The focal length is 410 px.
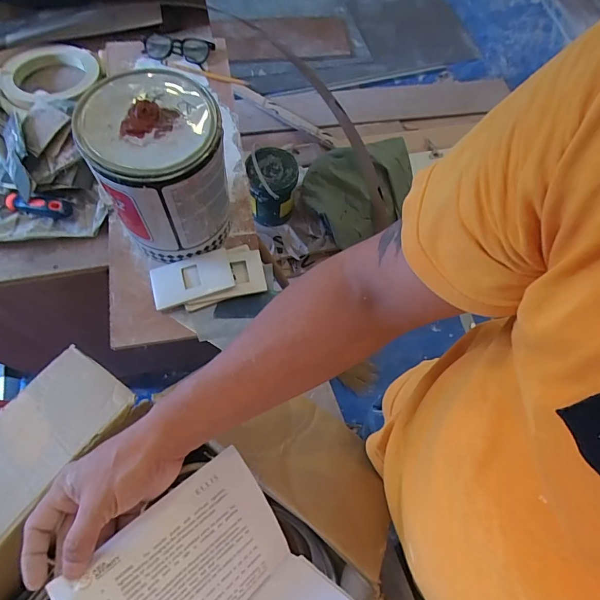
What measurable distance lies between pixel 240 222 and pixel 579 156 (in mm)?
543

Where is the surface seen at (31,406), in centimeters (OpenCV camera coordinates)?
(-35.7, 14.2, 53.9)

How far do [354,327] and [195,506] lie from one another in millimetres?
239

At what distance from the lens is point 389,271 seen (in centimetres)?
31.2

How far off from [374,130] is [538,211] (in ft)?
5.751

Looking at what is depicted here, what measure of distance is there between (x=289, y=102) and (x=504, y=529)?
1.938 m

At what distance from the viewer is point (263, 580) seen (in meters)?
0.422

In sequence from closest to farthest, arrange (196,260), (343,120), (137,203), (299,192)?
(137,203), (196,260), (343,120), (299,192)

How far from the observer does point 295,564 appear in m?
0.433

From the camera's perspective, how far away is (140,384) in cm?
130.7

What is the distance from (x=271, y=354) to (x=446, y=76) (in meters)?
2.263

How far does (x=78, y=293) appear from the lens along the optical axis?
69.2 centimetres

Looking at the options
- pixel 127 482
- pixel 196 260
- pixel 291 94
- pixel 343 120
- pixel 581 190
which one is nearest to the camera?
pixel 581 190

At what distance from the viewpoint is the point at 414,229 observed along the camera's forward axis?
0.930 feet

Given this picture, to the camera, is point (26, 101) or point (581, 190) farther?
point (26, 101)

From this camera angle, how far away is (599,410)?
17.7 centimetres

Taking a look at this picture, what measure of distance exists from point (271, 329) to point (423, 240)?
159mm

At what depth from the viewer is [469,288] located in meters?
0.246

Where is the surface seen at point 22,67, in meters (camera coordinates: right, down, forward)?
(-0.502, -0.420, 0.734)

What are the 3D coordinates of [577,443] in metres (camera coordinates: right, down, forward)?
(0.131, 0.068, 0.192)

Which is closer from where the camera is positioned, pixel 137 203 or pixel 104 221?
pixel 137 203

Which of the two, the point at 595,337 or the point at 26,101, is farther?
the point at 26,101

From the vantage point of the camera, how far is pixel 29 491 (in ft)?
1.537
